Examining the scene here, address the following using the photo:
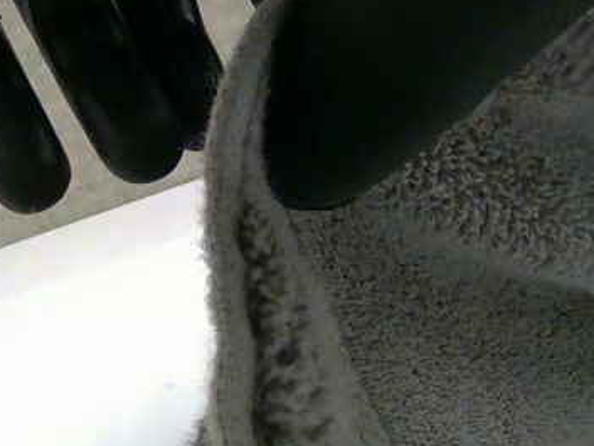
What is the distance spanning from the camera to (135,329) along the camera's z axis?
1.318 ft

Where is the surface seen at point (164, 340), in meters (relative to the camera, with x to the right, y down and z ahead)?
(-0.077, 0.068, 0.379)

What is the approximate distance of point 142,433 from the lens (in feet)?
0.999

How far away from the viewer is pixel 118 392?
0.340 m

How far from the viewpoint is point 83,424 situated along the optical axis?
1.056ft

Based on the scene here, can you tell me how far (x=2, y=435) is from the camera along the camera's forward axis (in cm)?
33.0

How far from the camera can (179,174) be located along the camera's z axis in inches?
27.13

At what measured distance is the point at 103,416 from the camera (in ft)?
1.063

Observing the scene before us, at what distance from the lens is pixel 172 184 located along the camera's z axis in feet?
2.259

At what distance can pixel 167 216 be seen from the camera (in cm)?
60.7
